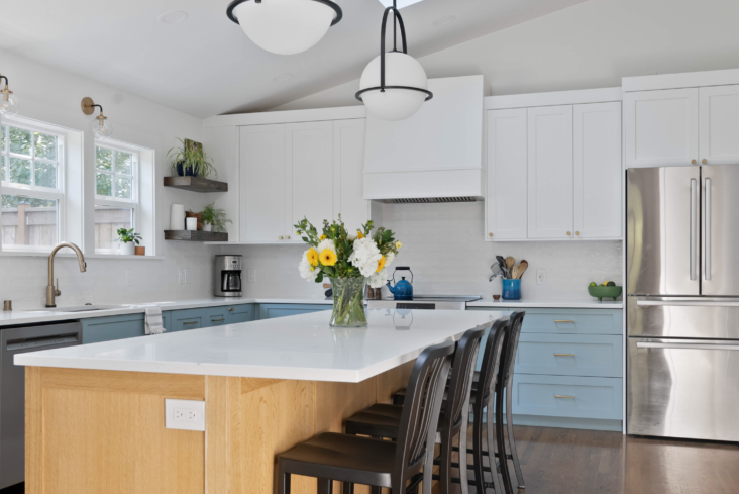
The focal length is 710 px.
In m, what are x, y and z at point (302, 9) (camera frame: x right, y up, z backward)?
(-0.19, 0.66, -2.01)

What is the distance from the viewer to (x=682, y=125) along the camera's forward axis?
5.09 m

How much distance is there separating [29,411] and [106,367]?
336 mm

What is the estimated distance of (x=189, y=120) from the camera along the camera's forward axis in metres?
6.22

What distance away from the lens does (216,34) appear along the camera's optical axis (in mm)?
4850

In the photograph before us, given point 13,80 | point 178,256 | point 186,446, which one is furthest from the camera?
point 178,256

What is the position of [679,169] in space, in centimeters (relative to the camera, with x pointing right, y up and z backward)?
(210, 52, -492)

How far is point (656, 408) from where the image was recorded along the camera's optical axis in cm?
494

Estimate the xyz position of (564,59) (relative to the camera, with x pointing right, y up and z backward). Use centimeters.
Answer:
(158, 152, -590)

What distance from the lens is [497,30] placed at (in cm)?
607

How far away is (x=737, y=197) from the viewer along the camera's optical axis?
481cm

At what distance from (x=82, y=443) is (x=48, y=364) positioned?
0.25 metres

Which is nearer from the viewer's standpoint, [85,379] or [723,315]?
[85,379]

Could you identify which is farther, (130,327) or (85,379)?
(130,327)

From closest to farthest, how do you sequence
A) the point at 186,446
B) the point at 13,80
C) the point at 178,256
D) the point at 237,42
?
the point at 186,446
the point at 13,80
the point at 237,42
the point at 178,256

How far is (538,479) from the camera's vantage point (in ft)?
12.9

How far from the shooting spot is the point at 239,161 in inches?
248

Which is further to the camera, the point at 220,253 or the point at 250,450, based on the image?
the point at 220,253

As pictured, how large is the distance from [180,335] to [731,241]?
3.80 meters

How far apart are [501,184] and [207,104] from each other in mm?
2550

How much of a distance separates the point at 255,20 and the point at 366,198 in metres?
3.87

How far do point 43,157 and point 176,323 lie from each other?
55.3 inches

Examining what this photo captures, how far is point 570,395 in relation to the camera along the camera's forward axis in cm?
519
